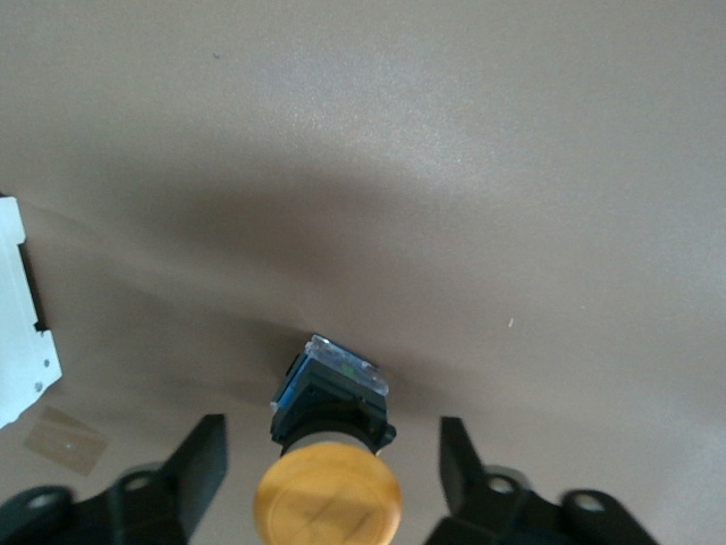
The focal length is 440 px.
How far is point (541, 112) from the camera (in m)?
0.167
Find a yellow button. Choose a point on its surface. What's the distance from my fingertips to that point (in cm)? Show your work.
Where the fingertips would meet: pixel (337, 434), depth ≈ 16.4 cm
Yellow button: pixel (329, 493), depth ≈ 10.8 cm
Ahead = object depth - fingertip depth = 10.8 - 16.4 = -5.6 cm
Right of the fingertips ≈ 0.2 cm
Down from the fingertips ≈ -0.6 cm
Total distance = √(ahead² + right² + down²) = √((-5.6)² + 0.2² + (-0.6)²) = 5.6 cm
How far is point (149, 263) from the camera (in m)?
0.170
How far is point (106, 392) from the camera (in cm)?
18.1
